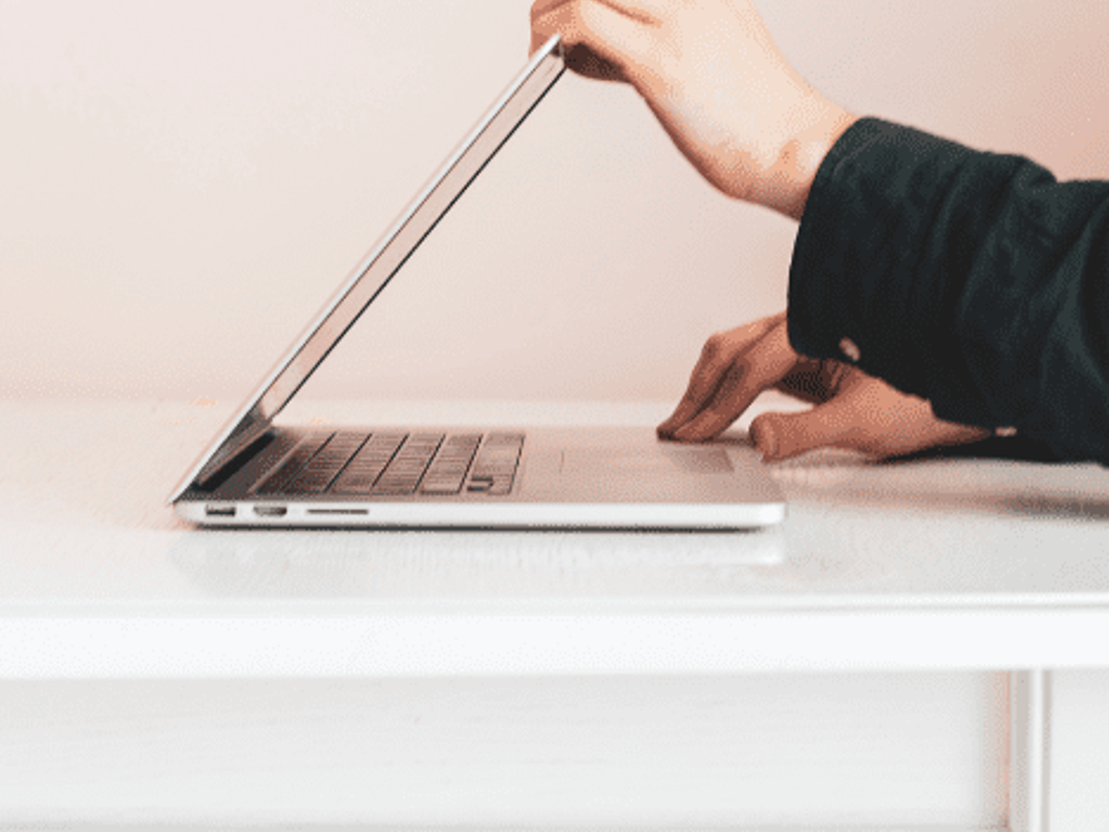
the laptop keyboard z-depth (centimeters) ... 70.9
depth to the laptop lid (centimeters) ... 64.1
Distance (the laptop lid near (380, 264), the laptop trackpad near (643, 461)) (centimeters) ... 15.8
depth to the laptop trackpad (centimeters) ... 74.0
